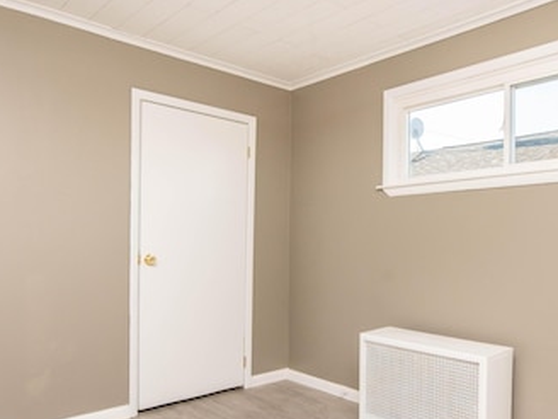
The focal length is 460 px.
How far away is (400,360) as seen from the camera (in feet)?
8.43

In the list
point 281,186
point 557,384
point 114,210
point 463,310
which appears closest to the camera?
point 557,384

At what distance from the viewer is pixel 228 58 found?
3.64 metres

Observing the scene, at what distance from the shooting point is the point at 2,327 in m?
2.81

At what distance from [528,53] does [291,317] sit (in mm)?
2669

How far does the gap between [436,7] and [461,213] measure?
3.88 ft

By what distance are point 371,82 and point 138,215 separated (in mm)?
1886

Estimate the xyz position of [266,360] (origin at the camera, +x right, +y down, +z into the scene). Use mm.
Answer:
(-88, 1278, 3852)

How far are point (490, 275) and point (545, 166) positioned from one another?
0.67 metres

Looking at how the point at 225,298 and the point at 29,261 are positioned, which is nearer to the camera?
the point at 29,261

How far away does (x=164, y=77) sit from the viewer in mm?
3490

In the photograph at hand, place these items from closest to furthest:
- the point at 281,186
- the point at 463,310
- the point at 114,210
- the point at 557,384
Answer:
the point at 557,384, the point at 463,310, the point at 114,210, the point at 281,186

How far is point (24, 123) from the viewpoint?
9.77 feet

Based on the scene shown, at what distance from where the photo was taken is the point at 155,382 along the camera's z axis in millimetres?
3289

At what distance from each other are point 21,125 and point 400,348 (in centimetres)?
254

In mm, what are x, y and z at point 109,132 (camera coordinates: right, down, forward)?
(-1062, -481, 3250)

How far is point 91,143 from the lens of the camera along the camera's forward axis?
3.18 metres

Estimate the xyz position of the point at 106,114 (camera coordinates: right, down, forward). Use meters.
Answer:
(-1.08, -0.59, 3.25)

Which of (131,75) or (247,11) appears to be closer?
(247,11)

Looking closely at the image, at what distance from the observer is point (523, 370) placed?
2327 mm

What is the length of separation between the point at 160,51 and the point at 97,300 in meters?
1.74

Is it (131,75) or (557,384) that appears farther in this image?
(131,75)

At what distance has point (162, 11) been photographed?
9.65 ft
